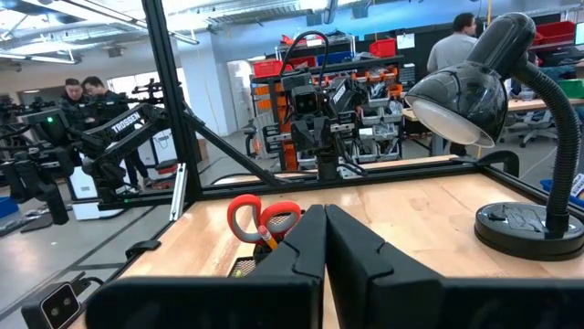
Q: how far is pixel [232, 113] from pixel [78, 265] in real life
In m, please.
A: 3.25 m
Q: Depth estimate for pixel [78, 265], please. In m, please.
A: 2.12 m
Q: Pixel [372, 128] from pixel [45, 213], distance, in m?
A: 3.51 m
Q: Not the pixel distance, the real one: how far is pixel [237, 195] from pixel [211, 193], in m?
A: 0.08 m
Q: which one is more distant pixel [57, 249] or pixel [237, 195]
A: pixel [57, 249]
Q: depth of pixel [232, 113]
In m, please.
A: 4.90 m
